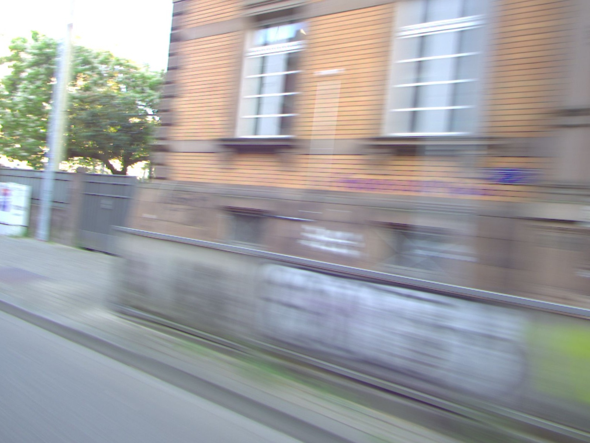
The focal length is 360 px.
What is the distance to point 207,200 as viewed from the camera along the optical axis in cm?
718

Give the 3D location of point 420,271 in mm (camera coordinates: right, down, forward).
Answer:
(1879, 720, 5469)

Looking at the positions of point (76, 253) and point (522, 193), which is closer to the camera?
point (522, 193)

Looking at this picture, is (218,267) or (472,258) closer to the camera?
(218,267)

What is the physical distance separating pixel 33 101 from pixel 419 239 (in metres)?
20.5

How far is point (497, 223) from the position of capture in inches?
193

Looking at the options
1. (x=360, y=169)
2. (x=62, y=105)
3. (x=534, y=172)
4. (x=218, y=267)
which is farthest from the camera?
(x=62, y=105)

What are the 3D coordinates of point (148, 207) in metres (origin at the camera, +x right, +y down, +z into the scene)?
(-3.19, -0.30, 7.89)

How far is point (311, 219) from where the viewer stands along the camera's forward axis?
612 cm

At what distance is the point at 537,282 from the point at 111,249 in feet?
27.2

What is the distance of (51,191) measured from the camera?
9705mm

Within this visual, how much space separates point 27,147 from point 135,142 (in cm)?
826

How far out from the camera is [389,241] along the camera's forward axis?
5.68 meters

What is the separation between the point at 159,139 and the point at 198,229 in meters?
2.35

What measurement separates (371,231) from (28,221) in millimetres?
9697

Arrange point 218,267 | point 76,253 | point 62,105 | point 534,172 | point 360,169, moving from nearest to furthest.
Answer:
point 218,267 → point 534,172 → point 360,169 → point 76,253 → point 62,105

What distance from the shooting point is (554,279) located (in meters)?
4.34

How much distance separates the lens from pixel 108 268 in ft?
23.3

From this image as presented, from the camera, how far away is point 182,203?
747 centimetres

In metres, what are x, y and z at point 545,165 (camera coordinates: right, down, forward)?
(3.28, -0.70, 4.86)

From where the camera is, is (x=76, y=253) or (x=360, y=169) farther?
(x=76, y=253)

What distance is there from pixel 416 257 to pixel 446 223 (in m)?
2.74

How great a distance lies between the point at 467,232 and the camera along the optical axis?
4.97 meters
